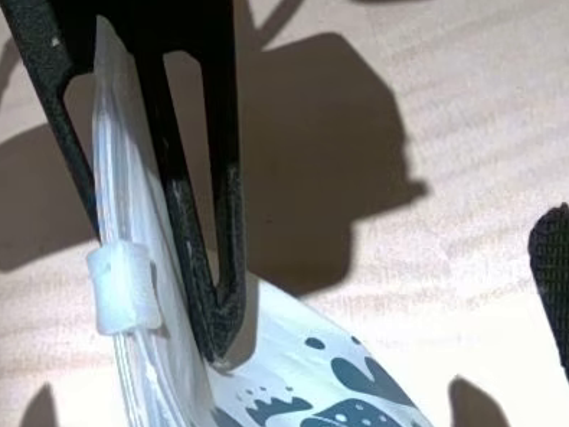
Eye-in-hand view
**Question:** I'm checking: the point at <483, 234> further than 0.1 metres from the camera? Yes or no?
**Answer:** Yes.

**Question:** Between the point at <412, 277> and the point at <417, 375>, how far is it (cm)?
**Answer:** 2.5

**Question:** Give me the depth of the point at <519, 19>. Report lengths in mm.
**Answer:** 268

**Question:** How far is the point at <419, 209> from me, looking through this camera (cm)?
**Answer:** 24.6

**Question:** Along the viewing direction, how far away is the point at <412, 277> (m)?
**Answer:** 0.238

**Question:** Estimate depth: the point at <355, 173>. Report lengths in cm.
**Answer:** 25.1

